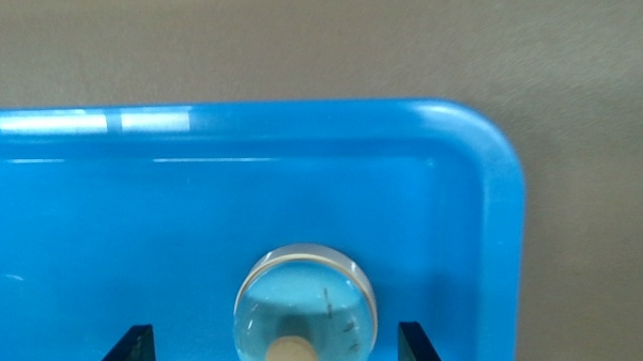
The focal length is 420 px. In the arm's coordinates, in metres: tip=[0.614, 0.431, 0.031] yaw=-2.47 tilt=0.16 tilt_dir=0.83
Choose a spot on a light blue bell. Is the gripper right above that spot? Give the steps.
Light blue bell: at (303, 319)
Spot straight below the gripper: (275, 330)
Gap right in the image ≈ 0.012 m
Gap up in the image ≈ 0.008 m
Image right, in the arm's axes = (cos(yaw), sin(yaw)) = (cos(-2.47), sin(-2.47)) = (-0.783, -0.622)
Image up, in the arm's axes = (-sin(yaw), cos(yaw)) = (0.622, -0.783)
Move = gap right × image right + gap up × image up = 0.012 × (-0.783, -0.622) + 0.008 × (0.622, -0.783) = (-0.004, -0.014) m
Target = tip + move = (0.614, 0.431) + (-0.004, -0.014) = (0.610, 0.417) m
Length of the move = √((-0.004)² + (-0.014)²) = 0.015 m
Lined up (within 0.02 m)? 0.015 < 0.02, so yes
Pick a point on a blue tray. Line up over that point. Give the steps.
Blue tray: at (278, 136)
Spot straight below the gripper: (275, 330)
Gap right in the image ≈ 0.003 m
Gap up in the image ≈ 0.077 m
Image right, in the arm's axes = (cos(yaw), sin(yaw)) = (cos(-2.47), sin(-2.47)) = (-0.783, -0.622)
Image up, in the arm's axes = (-sin(yaw), cos(yaw)) = (0.622, -0.783)
Move = gap right × image right + gap up × image up = 0.003 × (-0.783, -0.622) + 0.077 × (0.622, -0.783) = (0.046, -0.062) m
Target = tip + move = (0.614, 0.431) + (0.046, -0.062) = (0.660, 0.369) m
Length of the move = √(0.046² + (-0.062)²) = 0.077 m
Lined up before moving (within 0.02 m)? 0.077 ≥ 0.02, so no
